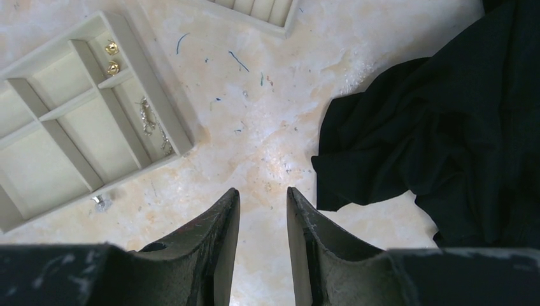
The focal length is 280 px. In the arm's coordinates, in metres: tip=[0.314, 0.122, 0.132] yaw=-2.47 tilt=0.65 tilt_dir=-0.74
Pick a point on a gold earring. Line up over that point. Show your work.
Gold earring: pixel (113, 69)
Going straight down, the gripper lands at: (280, 148)
Error right in the image ≈ -0.154 m
Error up in the image ≈ 0.073 m
Image right, in the arm's axes = (cos(yaw), sin(yaw)) = (cos(-2.47), sin(-2.47)) = (-0.783, -0.622)
Image up, in the arm's axes = (-sin(yaw), cos(yaw)) = (0.622, -0.783)
Move = error right × image right + error up × image up = -0.154 × (-0.783, -0.622) + 0.073 × (0.622, -0.783) = (0.166, 0.039) m
New position = tip + move = (0.314, 0.122) + (0.166, 0.039) = (0.480, 0.161) m
Distance to move = √(0.166² + 0.039²) = 0.171 m
Lined up before moving (within 0.02 m)? 0.171 ≥ 0.02, so no
